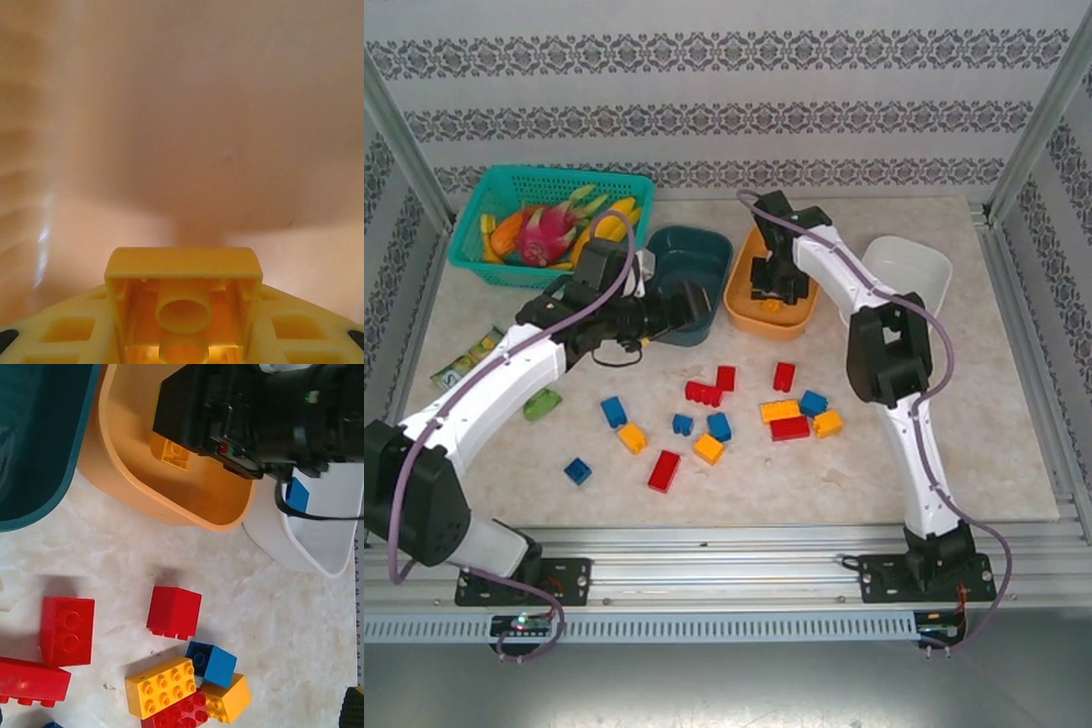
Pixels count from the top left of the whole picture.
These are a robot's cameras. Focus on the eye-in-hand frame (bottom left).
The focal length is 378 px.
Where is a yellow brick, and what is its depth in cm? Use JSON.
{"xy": [163, 684], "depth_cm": 32.3}
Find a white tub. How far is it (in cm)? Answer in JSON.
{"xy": [328, 548], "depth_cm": 48.1}
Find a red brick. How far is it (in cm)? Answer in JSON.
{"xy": [175, 723], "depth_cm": 33.2}
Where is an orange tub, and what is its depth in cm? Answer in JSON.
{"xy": [145, 487], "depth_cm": 25.7}
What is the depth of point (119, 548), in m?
0.321
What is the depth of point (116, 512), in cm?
32.0
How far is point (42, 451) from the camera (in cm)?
24.6
